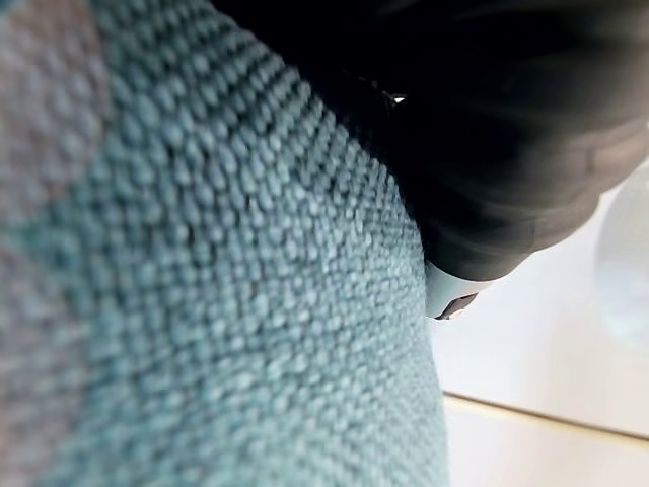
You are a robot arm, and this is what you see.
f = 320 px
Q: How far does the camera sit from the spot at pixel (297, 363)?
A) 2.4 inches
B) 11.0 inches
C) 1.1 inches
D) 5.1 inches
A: A
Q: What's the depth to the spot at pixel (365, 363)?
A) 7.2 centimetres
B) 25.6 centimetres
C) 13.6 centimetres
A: A
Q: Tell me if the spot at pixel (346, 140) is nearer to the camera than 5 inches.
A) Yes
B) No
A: A
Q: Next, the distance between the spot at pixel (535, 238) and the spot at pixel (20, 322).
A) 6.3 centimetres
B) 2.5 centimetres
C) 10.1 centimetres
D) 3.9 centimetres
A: C
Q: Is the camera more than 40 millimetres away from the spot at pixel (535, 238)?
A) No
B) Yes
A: B
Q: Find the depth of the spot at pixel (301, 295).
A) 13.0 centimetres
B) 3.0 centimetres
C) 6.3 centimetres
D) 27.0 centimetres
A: C
